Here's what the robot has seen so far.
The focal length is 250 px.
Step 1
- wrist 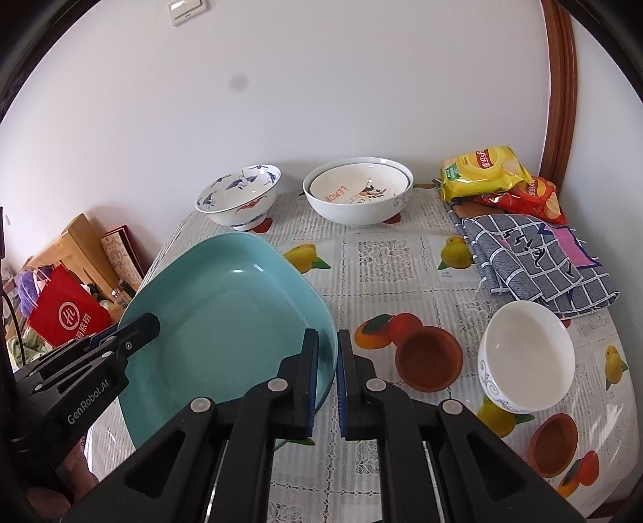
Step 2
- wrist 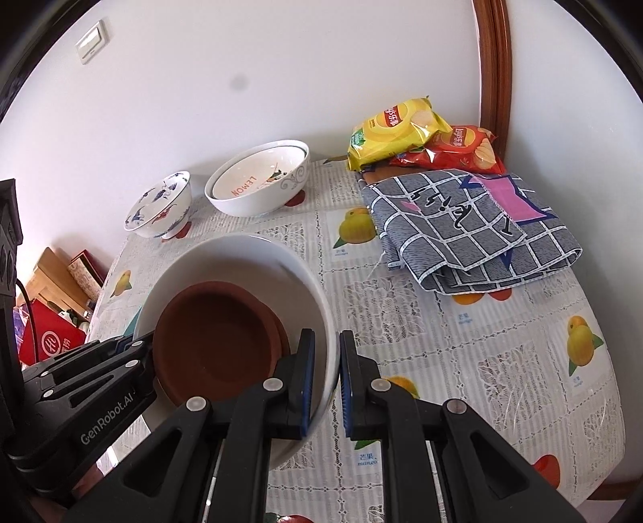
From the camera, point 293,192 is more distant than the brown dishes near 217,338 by 24.9 centimetres.
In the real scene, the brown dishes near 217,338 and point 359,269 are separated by 20.7 centimetres, point to point.
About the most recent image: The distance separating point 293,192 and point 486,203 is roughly 28.4 centimetres.
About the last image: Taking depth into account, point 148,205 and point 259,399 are 58.8 centimetres apart.
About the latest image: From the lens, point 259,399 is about 6.9 centimetres away.
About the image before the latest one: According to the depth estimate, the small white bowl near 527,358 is 21.6 centimetres from the camera.
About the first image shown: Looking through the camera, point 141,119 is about 39.3 centimetres away.
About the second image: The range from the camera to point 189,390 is 10.3 centimetres.
